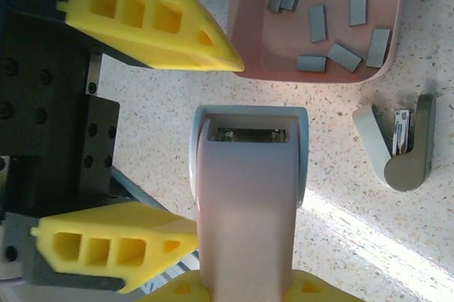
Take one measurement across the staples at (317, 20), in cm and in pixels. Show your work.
Actual span: about 2.8 cm
Endpoints: (316, 6), (320, 41)
Apparent span = sqrt((320 - 316)^2 + (41 - 6)^2) = 35 px
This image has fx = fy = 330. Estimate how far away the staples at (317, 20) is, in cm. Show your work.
Depth = focal length * actual span / apparent span = 330 * 2.8 / 35 = 26.4 cm
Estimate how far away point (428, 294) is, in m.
0.250
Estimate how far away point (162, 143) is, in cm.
39.8
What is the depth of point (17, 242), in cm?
12.3
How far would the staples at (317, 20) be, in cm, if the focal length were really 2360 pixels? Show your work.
Depth = focal length * actual span / apparent span = 2360 * 2.8 / 35 = 188.8 cm
